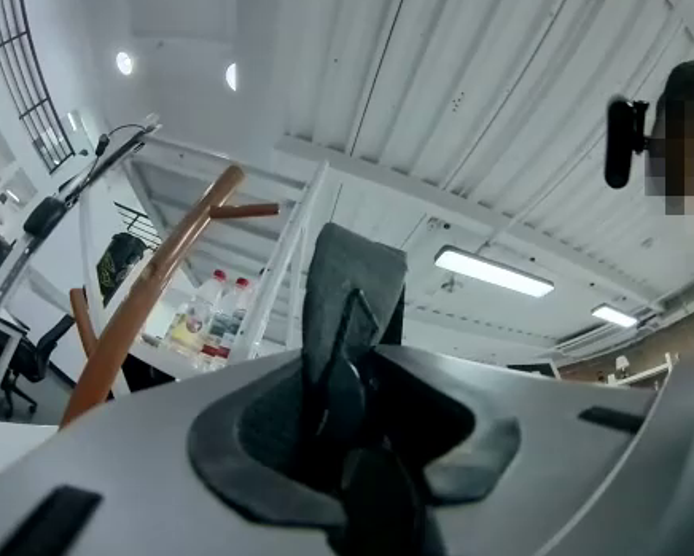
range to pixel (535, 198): 57 inches
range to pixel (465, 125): 45 inches
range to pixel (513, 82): 33 inches
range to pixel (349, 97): 45 inches
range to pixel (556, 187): 52 inches
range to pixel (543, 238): 67 inches
